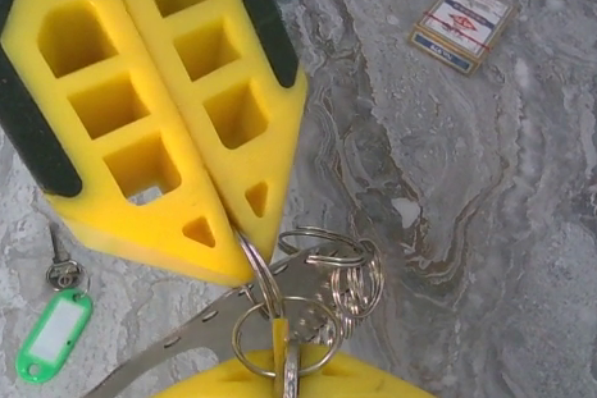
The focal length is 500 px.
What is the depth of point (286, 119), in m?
0.094
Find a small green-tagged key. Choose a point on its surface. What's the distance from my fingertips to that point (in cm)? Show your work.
Where the fingertips would meet: pixel (286, 375), depth ≈ 9.3 cm
Small green-tagged key: pixel (44, 352), depth ≈ 24.8 cm
Ahead = object depth − fingertip depth = 24.8 − 9.3 = 15.5 cm
Right of the fingertips ≈ -11.9 cm
Down from the fingertips ≈ 4.8 cm
Distance = √(ahead² + right² + down²) = √(15.5² + (-11.9)² + 4.8²) = 20.1 cm
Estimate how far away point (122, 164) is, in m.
0.086
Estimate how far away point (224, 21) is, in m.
0.089
